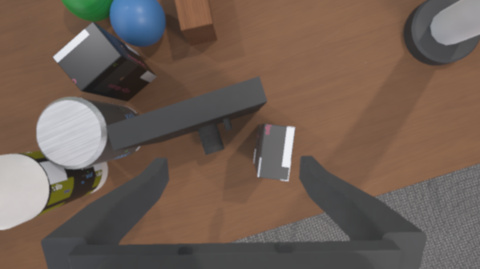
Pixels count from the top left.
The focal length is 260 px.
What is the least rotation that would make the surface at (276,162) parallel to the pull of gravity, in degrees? 90 degrees
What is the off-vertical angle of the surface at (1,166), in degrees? 30 degrees
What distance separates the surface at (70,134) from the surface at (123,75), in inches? 3.4 inches
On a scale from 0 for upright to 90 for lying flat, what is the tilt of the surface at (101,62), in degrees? 90 degrees
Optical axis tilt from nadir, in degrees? 2 degrees
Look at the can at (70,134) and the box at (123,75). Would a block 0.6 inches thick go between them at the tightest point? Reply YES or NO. NO
